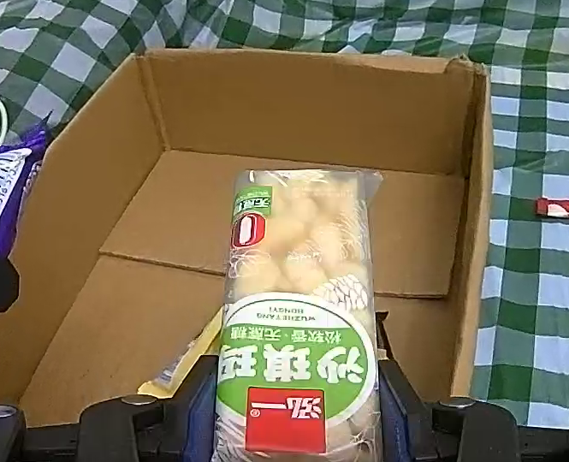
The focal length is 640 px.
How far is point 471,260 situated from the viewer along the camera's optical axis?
0.314 metres

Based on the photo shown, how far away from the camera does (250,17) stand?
2.283 feet

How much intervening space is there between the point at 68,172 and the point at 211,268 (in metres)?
0.123

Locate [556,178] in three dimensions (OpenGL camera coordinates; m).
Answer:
(0.233, 0.045, -0.513)

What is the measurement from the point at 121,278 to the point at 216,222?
0.276ft

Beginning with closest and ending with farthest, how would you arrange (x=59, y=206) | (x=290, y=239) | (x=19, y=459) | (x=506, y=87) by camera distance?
(x=19, y=459) → (x=290, y=239) → (x=59, y=206) → (x=506, y=87)

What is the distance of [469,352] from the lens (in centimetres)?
26.2

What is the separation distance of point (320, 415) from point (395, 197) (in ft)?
1.241

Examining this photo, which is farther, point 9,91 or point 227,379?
point 9,91

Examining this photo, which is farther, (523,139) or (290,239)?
(523,139)

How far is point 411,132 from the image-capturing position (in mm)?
480

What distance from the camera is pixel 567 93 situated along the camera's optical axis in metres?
0.596

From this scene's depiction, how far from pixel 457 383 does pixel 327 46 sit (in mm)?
540

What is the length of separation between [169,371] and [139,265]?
0.123 m

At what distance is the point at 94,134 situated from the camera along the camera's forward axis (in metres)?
0.459

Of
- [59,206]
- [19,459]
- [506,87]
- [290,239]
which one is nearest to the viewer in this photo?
[19,459]

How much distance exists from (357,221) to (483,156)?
0.702 feet

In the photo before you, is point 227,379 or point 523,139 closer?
point 227,379

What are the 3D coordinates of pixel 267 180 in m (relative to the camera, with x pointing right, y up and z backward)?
(-0.005, 0.014, -0.180)

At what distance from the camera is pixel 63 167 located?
0.428 metres

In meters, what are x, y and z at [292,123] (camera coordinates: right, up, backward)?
(0.006, 0.086, -0.510)

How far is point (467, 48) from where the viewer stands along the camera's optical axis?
2.144 ft

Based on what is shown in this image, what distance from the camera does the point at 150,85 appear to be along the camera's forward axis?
518mm
